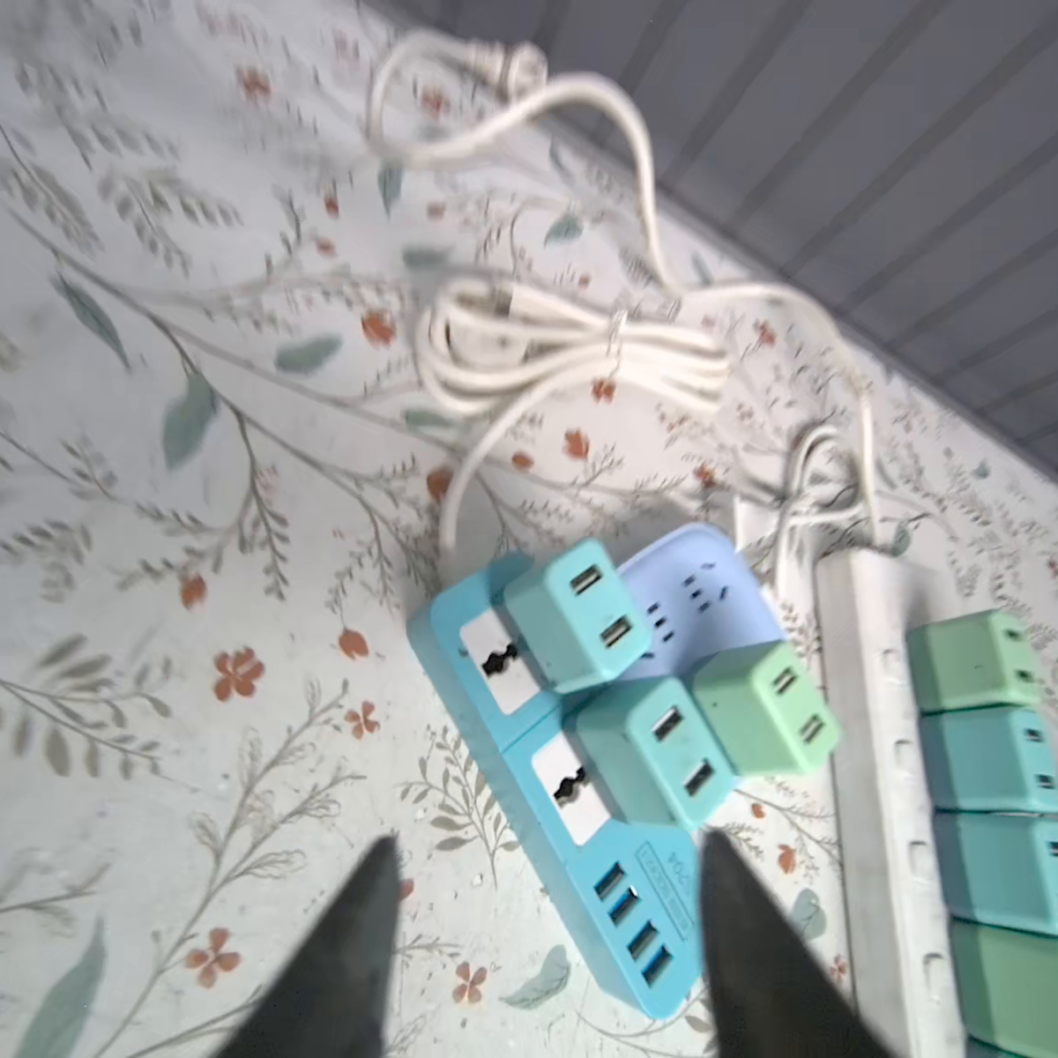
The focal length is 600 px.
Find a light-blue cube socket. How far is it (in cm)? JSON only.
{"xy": [662, 769], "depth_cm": 18.1}
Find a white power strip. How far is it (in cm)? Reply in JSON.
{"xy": [879, 597], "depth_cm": 31.9}
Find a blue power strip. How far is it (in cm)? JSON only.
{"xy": [621, 872], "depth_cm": 21.3}
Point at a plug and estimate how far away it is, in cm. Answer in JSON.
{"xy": [973, 655], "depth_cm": 28.4}
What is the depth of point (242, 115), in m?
0.274
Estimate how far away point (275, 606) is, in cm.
21.8
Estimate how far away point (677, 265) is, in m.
0.378
